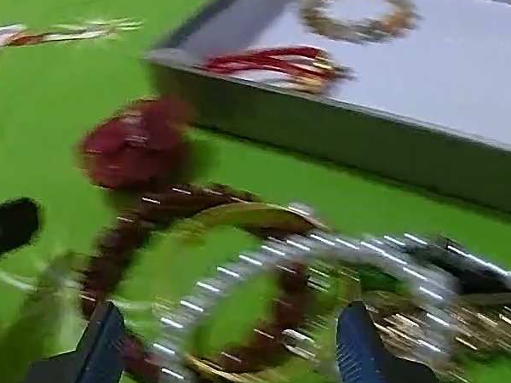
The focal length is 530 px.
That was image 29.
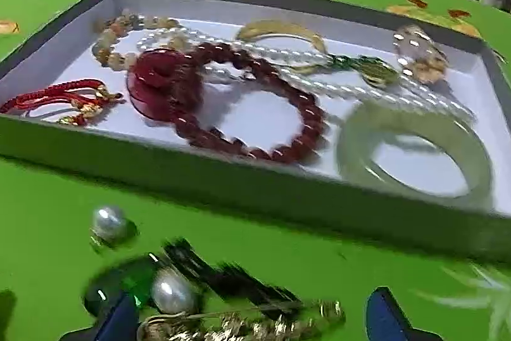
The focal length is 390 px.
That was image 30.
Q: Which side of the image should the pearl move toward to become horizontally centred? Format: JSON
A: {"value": "right"}
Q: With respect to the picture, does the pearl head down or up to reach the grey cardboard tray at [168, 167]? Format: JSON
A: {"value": "up"}
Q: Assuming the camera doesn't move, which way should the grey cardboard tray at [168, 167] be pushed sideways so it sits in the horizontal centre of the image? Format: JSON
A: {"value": "right"}
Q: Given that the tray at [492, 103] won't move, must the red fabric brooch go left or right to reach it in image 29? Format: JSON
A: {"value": "right"}
